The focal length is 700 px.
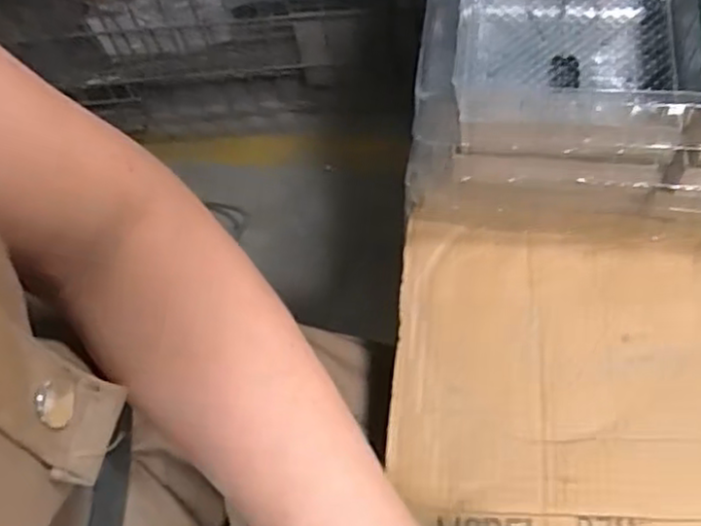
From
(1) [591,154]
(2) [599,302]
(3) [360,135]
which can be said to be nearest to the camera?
(1) [591,154]

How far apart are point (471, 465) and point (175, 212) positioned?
0.245 m

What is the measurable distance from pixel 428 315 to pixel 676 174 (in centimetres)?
18.8

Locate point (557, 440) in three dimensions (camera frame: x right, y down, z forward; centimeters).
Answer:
(13.1, 11.1, 43.6)

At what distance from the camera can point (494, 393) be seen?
457 mm

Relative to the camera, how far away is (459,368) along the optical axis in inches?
18.40

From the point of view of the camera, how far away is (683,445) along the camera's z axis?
41.7 centimetres

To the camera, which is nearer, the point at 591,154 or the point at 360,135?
the point at 591,154

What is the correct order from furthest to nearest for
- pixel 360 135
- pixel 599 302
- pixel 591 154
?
1. pixel 360 135
2. pixel 599 302
3. pixel 591 154

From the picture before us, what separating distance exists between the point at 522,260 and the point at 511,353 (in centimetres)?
6.7

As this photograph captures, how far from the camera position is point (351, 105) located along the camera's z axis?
1.342 meters

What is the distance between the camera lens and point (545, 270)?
1.571 feet

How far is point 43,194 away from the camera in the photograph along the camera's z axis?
27.3cm

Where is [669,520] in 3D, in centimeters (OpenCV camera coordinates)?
(18.9, 15.2, 40.3)

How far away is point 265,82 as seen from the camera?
53.44 inches

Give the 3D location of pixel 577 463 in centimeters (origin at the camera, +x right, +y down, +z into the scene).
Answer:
(14.1, 12.3, 42.7)

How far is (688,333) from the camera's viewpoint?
45.1 cm

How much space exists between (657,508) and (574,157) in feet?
0.717

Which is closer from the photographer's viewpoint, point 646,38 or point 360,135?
point 646,38

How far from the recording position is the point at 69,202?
28.1 centimetres

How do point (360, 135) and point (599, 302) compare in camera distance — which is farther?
point (360, 135)

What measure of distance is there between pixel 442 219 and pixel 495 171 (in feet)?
0.218

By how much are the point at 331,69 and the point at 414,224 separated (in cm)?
82.3
